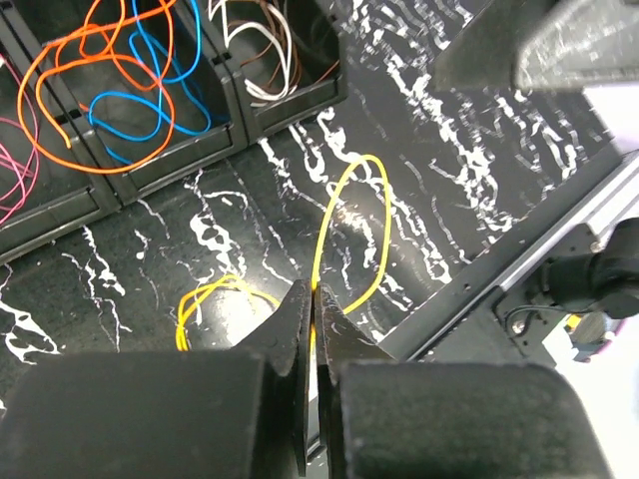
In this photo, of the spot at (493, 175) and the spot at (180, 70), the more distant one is the spot at (493, 175).
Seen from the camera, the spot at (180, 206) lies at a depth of 14.0 inches.
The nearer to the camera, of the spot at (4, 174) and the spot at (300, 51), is the spot at (4, 174).
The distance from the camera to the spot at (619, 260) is 14.5 inches.
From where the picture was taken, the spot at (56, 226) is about 11.5 inches away.
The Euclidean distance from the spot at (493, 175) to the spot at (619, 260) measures 6.7 inches.
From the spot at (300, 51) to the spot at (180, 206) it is 8.1 inches.
